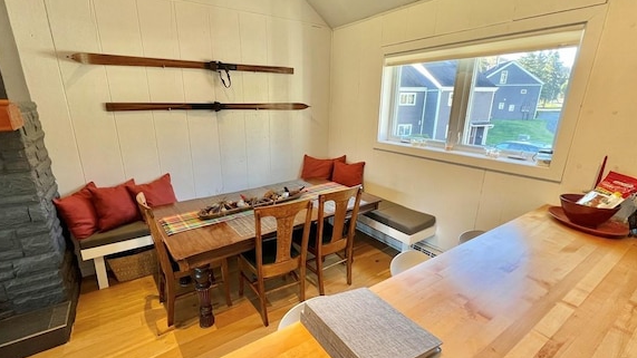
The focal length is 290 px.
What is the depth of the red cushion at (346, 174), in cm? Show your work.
Edges: (331, 174), (363, 174)
True span ≈ 35.4 cm
Apparent span = 363 - 331 = 32 px
Depth = focal length · true span / apparent span = 290 · 35.4 / 32 = 320.8 cm
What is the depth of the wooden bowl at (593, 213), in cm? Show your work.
Edges: (559, 196), (616, 213)
True span ≈ 30.3 cm
Apparent span = √((616 - 559)² + (213 - 196)²) = 59 px
Depth = focal length · true span / apparent span = 290 · 30.3 / 59 = 148.9 cm
